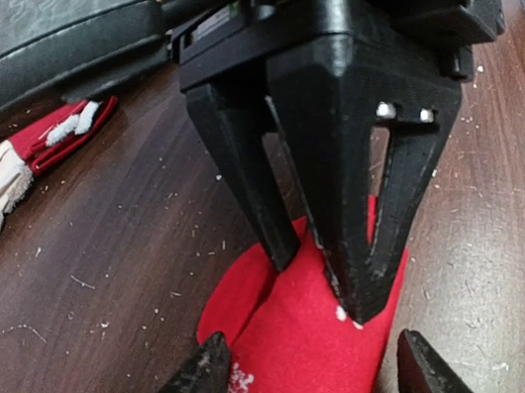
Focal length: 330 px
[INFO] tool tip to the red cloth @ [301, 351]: 0.6 in
